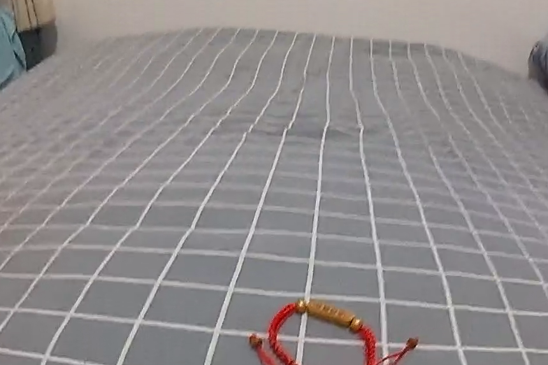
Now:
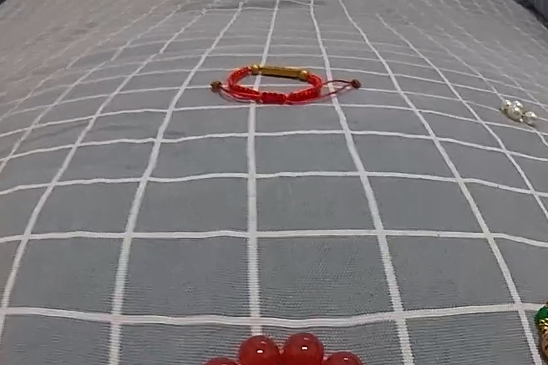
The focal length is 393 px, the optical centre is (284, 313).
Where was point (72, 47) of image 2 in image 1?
[97, 176]
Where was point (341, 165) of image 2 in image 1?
out of view
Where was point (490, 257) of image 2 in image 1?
out of view
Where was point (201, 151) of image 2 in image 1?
out of view
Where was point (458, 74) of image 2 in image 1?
[519, 285]
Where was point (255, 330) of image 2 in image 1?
out of view
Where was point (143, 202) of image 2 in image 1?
out of view
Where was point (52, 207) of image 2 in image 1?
out of view
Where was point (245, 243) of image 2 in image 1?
out of view
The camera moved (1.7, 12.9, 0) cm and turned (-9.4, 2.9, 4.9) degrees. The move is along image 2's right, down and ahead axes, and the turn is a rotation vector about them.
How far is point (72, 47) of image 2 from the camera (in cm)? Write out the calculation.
In image 1: (97, 176)
Lens distortion: too large to triangulate
Estimated depth ≈ 33.9 cm
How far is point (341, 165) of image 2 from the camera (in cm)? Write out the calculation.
In image 1: out of view, so can't triangulate
Estimated depth ≈ 17.1 cm
